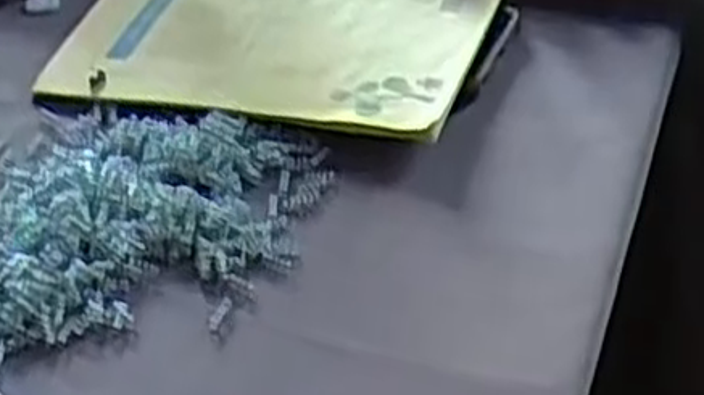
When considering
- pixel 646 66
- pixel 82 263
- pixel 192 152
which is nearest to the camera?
pixel 82 263

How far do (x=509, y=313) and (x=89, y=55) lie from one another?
0.857ft

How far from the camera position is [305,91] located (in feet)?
1.750

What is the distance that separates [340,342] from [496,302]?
0.063m

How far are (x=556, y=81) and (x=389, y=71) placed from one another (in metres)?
0.083

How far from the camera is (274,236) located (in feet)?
1.552

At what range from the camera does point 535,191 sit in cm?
49.2

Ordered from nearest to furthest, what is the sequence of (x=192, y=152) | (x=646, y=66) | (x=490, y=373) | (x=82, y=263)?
(x=490, y=373), (x=82, y=263), (x=192, y=152), (x=646, y=66)

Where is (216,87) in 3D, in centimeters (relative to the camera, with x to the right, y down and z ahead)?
(-6.5, -5.2, 54.8)

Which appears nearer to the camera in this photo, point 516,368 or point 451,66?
point 516,368

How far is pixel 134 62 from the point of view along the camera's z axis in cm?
57.2

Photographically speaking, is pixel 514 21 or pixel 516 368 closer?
pixel 516 368

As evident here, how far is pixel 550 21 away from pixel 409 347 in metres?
0.234

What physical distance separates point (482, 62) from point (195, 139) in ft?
0.481

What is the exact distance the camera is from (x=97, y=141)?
526mm

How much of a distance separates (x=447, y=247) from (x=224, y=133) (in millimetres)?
118

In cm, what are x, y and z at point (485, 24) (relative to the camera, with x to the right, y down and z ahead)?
(6.5, -8.4, 56.9)

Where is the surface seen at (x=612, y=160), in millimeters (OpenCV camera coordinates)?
(111, -16, 496)

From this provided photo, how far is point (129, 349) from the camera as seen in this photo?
430mm

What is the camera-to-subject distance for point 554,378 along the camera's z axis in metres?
0.407

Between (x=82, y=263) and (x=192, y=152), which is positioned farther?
(x=192, y=152)

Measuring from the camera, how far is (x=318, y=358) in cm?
42.5

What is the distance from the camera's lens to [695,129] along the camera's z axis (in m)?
0.564
